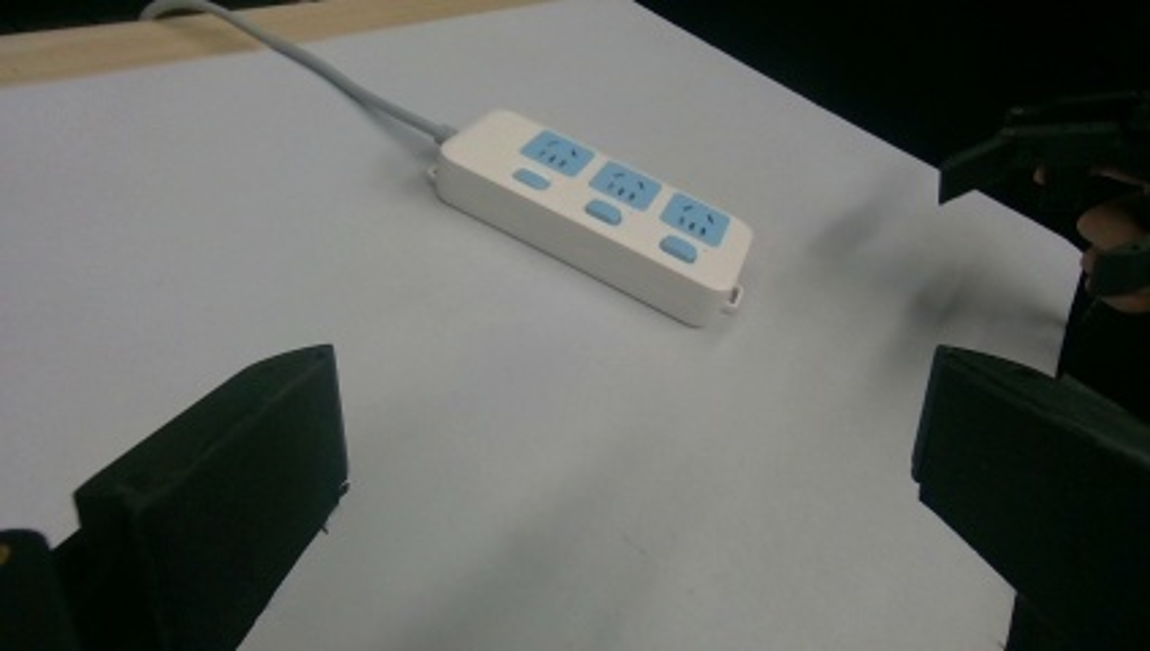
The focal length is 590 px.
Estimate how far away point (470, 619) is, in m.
0.188
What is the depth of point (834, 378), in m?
0.304
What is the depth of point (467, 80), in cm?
41.6
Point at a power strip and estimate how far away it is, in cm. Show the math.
Position in the image: (625, 226)
Opposite edges: (449, 139), (735, 282)
Apparent size = √((735 − 449)² + (282 − 139)²) = 320 px
Actual size ≈ 16.6 cm
Distance = focal length × actual size / apparent size = 590 × 16.6 / 320 = 30.6 cm
